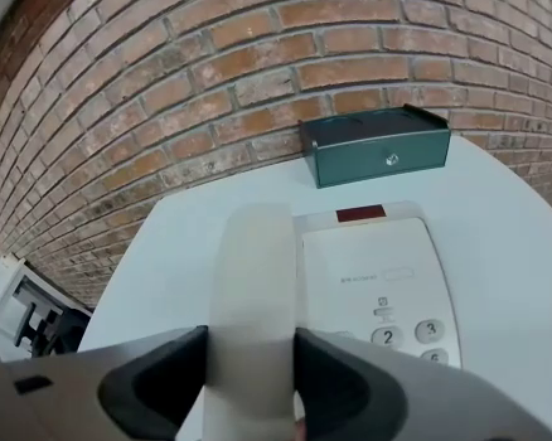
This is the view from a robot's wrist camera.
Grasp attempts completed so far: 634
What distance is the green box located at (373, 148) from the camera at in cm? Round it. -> Roughly 27 cm.
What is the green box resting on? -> The white table
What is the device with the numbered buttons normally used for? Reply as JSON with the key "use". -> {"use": "making and receiving phone calls"}
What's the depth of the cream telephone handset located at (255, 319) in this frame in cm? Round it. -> 8 cm, roughly.
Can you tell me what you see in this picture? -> A gripper is around the pale handset of a telephone on a white table, with a green box behind it and a brick wall in the background.
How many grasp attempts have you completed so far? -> I have completed 634 grasp attempts so far.
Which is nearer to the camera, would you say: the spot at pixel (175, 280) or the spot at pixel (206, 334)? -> Going with the spot at pixel (206, 334).
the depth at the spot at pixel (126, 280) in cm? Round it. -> I'd estimate 26 cm.
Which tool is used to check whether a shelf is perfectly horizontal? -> A spirit level
